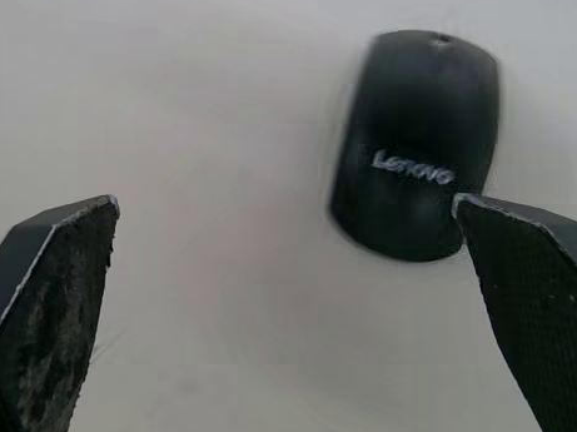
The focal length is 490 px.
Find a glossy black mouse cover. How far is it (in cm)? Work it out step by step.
Location: (419, 139)
Endpoints: (346, 127), (490, 163)
Span in pixels = √((490 − 346)² + (163 − 127)²) = 148 px
True span ≈ 5.2 cm
Depth = focal length × true span / span in pixels = 490 × 5.2 / 148 = 17.2 cm
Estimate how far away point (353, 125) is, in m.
0.188
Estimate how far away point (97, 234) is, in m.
0.086
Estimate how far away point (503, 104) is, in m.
0.205
